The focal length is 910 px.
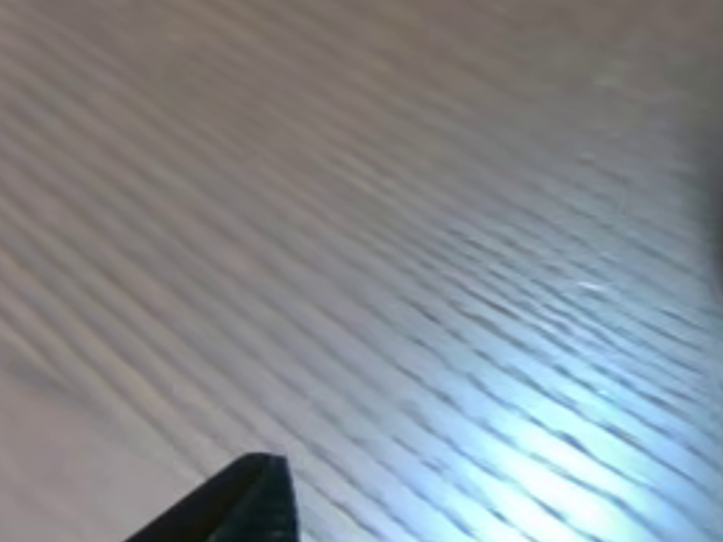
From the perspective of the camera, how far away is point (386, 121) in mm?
182

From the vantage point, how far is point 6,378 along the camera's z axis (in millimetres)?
245

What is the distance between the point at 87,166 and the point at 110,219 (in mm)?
14

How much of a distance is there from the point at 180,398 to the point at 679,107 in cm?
12.7

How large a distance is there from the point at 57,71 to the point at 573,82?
13.1 cm

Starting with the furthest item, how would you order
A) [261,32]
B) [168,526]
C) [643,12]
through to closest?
1. [261,32]
2. [643,12]
3. [168,526]

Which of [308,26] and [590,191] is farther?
[308,26]

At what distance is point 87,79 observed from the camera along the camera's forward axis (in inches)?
8.86

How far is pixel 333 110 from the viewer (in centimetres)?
18.8

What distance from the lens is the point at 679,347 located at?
15.2cm

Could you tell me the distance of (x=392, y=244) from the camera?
0.183 metres

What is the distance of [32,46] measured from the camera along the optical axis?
23.5 centimetres

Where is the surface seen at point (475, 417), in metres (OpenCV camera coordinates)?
(0.022, 0.028, 0.175)

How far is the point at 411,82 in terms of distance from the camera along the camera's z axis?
17.8cm

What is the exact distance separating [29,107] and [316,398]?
105 mm

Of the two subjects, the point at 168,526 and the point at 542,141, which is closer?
the point at 168,526

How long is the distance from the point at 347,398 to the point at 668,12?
9.9cm

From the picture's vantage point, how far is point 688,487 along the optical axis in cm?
15.3

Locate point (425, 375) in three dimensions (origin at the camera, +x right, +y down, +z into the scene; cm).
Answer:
(1.3, 2.0, 18.0)

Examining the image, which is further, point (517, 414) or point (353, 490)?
point (353, 490)

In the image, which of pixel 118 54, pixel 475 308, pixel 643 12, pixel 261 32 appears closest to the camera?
pixel 643 12

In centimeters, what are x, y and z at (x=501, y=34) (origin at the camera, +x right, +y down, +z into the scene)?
(2.6, -4.4, 16.7)

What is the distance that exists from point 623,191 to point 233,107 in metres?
0.090
